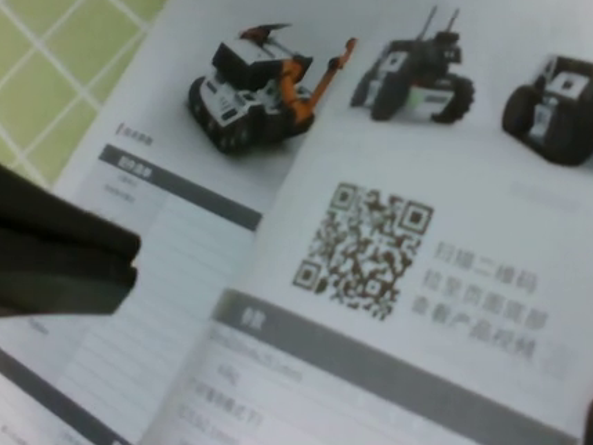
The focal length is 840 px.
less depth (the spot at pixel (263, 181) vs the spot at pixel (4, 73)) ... The spot at pixel (263, 181).
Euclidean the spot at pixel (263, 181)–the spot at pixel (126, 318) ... 2.9 in.
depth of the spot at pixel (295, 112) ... 12.4 in.
